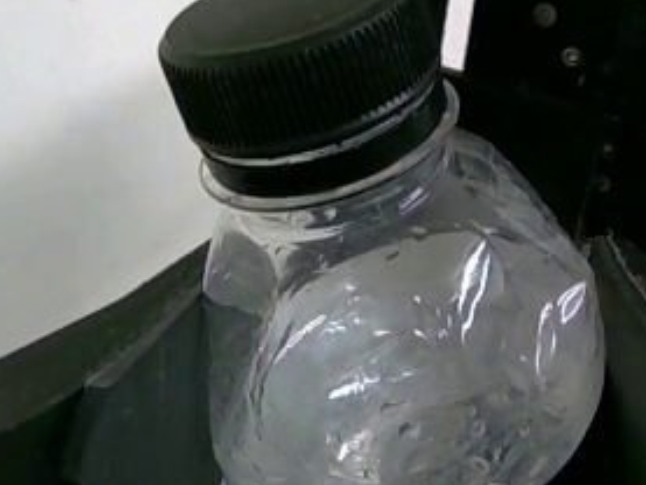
- What distance is the spot at pixel (5, 374) from the camera at? Give it in centimeters.
= 9.6
- Measure the spot at pixel (173, 336) to the spot at pixel (241, 213), straight line. Give it in centimeters.
= 1.7
- Q: distance between the spot at pixel (68, 64) and the spot at pixel (59, 29)? Give it in centimeters.
= 1.5
- Could you work out the distance between the spot at pixel (134, 187) and the spot at pixel (82, 367)? Give it in centimeters.
= 32.3
- Estimate the camera's range to the spot at pixel (82, 367). Give it in centimeters.
= 9.6
- Guess how far the spot at pixel (134, 187) is from the lens. Give it in centimeters.
= 41.1
- From this vantage point, how far off is the spot at pixel (59, 29)? Give it in centimeters.
= 39.2
- Which one is more in the foreground, the spot at pixel (68, 64) or the spot at pixel (241, 213)?
= spot at pixel (241, 213)
